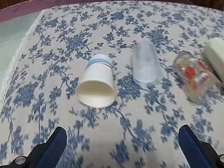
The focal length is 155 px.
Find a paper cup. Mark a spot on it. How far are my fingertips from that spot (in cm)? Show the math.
Where the fingertips would meet: pixel (122, 126), depth ≈ 13.1 cm
Paper cup: pixel (97, 82), depth ≈ 24.4 cm
Forward = object depth - fingertip depth = 24.4 - 13.1 = 11.3 cm
Right of the fingertips ≈ -4.1 cm
Down from the fingertips ≈ -4.0 cm
Straight-line distance = sqrt(forward^2 + right^2 + down^2) = sqrt(11.3^2 + (-4.1)^2 + (-4.0)^2) = 12.7 cm
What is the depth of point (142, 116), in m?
0.275
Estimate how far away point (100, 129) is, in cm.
25.9
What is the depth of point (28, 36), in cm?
43.7
